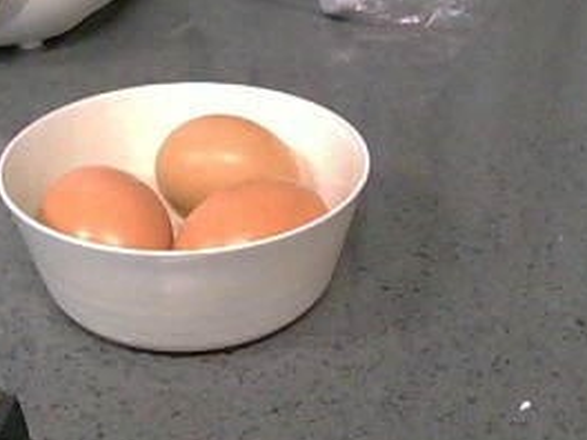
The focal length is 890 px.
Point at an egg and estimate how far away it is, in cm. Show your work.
Position in the image: (96, 203)
Endpoints: (47, 190), (170, 221)
Size in pixels = sqrt((170 - 47)^2 + (221 - 190)^2) = 127 px
True size ≈ 4.0 cm
Distance from the camera = focal length * true size / size in pixels = 890 * 4.0 / 127 = 28.0 cm
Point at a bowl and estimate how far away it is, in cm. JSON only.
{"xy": [150, 298], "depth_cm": 24.9}
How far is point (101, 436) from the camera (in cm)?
24.4
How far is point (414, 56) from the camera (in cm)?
50.6
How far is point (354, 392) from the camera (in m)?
0.261
